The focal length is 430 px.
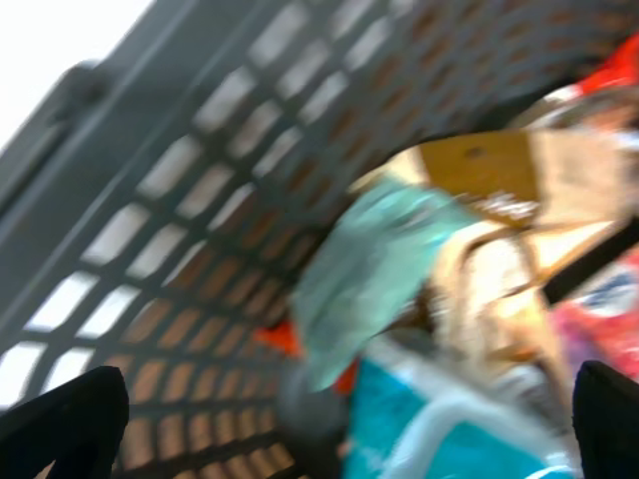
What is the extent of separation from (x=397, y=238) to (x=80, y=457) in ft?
0.577

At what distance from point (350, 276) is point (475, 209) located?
85 mm

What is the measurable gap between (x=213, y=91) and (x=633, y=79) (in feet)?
0.841

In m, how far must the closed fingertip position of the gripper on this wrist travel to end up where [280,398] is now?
0.254

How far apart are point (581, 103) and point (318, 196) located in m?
0.145

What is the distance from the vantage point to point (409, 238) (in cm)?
22.9

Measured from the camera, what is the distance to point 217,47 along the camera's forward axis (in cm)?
16.4

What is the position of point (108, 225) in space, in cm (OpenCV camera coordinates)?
(-8.5, -0.6, 17.5)

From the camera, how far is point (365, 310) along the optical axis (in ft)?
0.769

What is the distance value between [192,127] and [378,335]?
0.140m

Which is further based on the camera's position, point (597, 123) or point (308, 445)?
point (308, 445)

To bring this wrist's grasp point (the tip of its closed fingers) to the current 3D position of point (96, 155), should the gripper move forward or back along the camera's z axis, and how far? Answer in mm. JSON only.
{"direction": "forward", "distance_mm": 62}

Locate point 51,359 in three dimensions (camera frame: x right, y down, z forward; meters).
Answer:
(-0.118, 0.053, 0.192)

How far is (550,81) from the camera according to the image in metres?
0.321

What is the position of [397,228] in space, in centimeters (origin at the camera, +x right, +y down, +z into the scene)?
(4.2, -0.6, 23.3)

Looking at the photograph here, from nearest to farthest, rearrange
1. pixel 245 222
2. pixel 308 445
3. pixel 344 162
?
pixel 245 222, pixel 344 162, pixel 308 445

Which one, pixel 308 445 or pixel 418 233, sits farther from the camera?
pixel 308 445

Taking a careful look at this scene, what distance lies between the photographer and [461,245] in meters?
0.241

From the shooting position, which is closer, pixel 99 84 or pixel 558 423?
pixel 99 84

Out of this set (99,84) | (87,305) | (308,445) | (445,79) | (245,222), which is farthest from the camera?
(308,445)

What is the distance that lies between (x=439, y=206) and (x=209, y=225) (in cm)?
12.0

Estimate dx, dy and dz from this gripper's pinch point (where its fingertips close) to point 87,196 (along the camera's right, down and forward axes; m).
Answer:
(-0.088, -0.050, 0.068)

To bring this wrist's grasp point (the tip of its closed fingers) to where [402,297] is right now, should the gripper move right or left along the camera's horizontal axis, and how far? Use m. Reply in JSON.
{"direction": "right", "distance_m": 0.043}

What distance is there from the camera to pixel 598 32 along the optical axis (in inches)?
10.69

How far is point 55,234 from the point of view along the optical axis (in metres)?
0.163

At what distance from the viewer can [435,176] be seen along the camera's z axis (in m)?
0.260

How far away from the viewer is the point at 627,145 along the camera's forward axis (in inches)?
7.68
